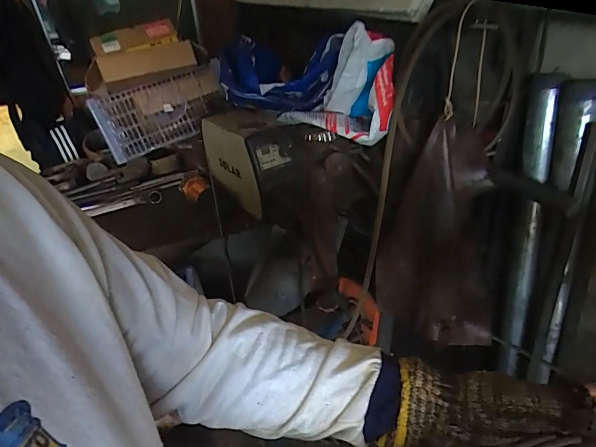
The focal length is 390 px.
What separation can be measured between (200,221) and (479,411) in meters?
0.85

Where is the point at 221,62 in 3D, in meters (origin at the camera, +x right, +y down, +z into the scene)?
(-0.215, -0.454, 1.094)

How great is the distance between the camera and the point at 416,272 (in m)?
1.06

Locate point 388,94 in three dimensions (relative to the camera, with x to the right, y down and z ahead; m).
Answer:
(0.230, -0.329, 0.987)

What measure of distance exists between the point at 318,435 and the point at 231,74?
922 mm

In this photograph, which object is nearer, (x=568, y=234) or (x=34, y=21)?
(x=568, y=234)

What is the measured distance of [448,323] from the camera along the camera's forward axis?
3.197 feet

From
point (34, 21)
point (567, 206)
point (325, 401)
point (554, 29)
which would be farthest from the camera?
point (34, 21)

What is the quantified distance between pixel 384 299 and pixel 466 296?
22.8cm

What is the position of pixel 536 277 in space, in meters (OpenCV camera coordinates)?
(0.699, 0.157, 1.133)

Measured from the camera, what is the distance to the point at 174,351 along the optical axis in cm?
28.8

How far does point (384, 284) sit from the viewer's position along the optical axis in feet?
3.72

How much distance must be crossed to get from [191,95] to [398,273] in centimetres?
81.6

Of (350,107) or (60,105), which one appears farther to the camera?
(60,105)

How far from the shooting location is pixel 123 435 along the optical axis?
195 millimetres

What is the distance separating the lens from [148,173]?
1.29m

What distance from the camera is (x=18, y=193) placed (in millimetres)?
197

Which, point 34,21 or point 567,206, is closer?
point 567,206

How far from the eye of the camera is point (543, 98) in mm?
1083

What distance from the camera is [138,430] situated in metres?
0.20

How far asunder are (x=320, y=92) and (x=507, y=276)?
815mm

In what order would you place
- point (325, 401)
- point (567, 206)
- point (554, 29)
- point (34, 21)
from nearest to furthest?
1. point (325, 401)
2. point (567, 206)
3. point (554, 29)
4. point (34, 21)

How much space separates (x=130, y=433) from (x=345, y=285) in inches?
42.96
